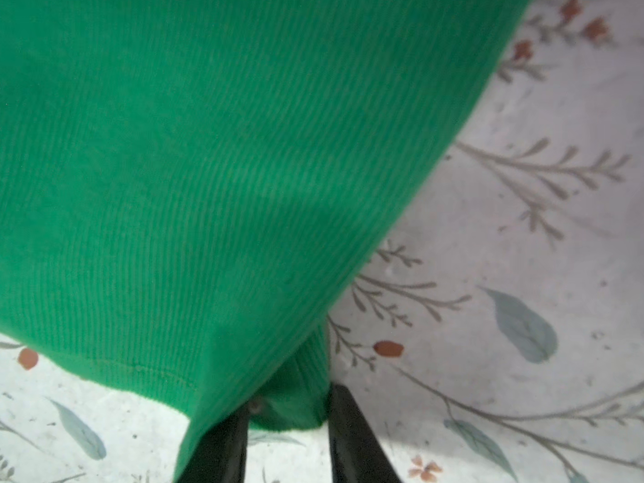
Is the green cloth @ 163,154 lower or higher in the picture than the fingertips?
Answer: Higher
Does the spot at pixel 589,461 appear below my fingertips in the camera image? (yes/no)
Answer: Yes
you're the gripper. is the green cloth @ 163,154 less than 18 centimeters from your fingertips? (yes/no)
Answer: Yes
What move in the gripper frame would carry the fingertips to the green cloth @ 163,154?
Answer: Left by 2.9 centimeters, up by 7.0 centimeters and forward by 1.1 centimeters
